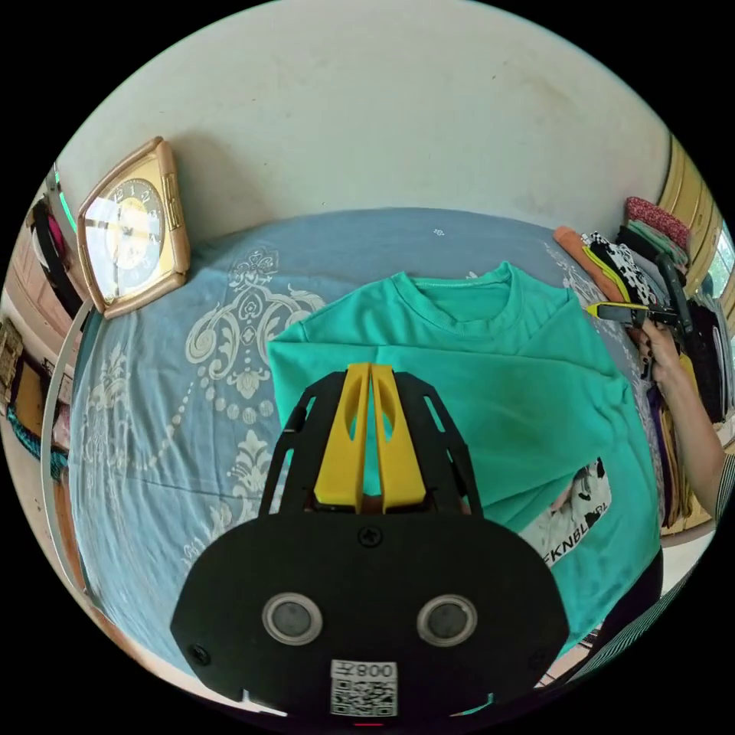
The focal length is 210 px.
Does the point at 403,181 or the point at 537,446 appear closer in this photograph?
the point at 537,446

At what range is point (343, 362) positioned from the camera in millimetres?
259

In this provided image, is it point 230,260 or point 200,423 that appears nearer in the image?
point 200,423

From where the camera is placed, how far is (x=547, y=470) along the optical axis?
0.197 meters

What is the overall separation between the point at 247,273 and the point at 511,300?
49.9cm

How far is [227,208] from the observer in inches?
15.07

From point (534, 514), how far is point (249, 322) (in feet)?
1.609

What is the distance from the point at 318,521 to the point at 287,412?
0.196 m

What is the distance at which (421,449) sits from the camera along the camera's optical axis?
0.248 ft

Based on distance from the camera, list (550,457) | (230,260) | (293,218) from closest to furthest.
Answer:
(550,457)
(230,260)
(293,218)

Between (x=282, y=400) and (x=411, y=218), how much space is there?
0.503m

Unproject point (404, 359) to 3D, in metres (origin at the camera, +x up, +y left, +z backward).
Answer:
(0.017, -0.041, -0.261)

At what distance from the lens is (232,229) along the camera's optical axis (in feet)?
1.437

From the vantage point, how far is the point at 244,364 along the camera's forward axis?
27.9 cm

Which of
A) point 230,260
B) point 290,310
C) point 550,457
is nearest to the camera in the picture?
point 550,457

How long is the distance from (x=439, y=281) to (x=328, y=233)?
27.3 centimetres

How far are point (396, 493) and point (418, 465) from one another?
1.4 centimetres

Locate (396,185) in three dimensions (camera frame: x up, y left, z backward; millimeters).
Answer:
(486, -68, -430)

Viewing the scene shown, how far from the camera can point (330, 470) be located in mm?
68

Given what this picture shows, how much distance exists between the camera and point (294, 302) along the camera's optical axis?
32.7 cm

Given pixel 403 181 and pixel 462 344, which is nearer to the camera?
pixel 462 344

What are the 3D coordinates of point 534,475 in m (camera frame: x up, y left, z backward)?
(-0.124, -0.199, -0.197)

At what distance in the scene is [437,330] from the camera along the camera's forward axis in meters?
0.290
